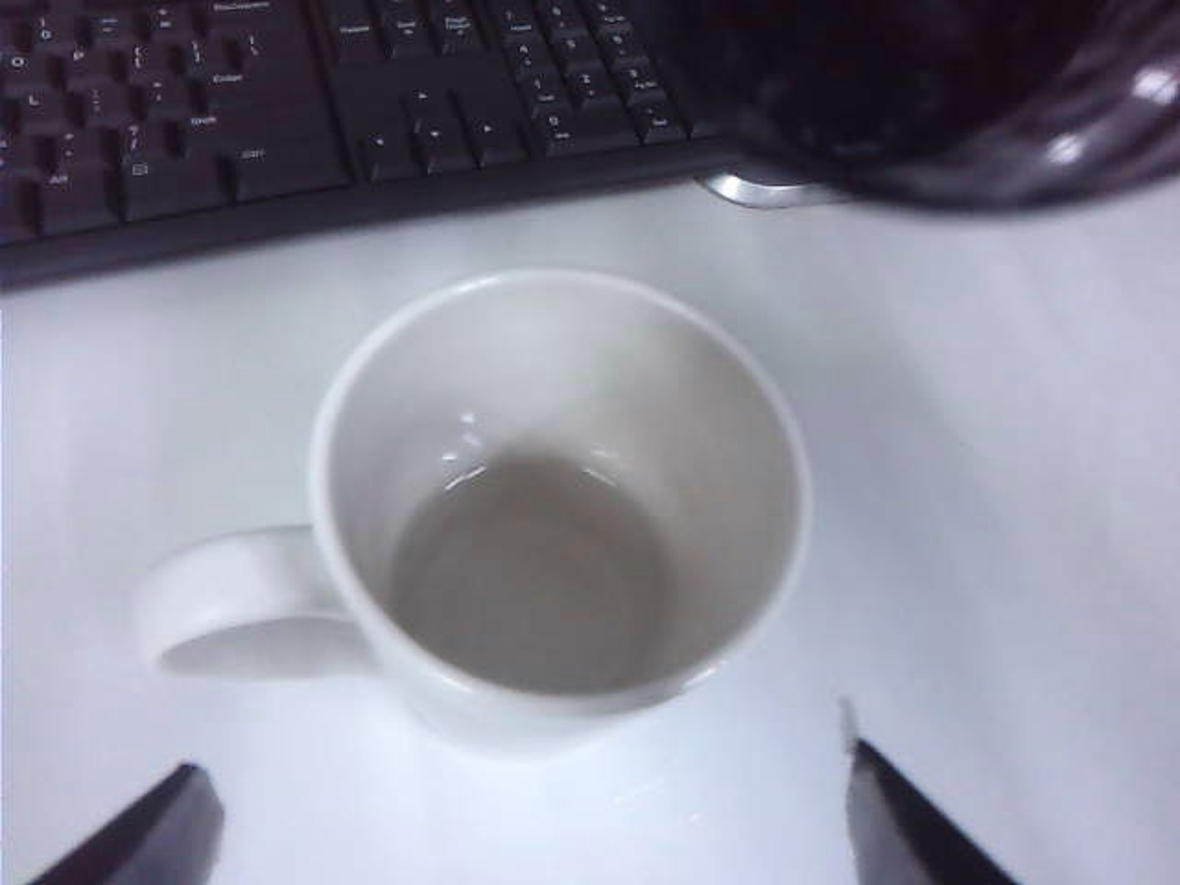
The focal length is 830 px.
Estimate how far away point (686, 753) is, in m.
0.240
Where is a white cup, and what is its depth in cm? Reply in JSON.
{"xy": [624, 447], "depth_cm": 19.5}
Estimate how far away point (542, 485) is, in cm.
22.0
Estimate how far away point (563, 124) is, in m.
0.306
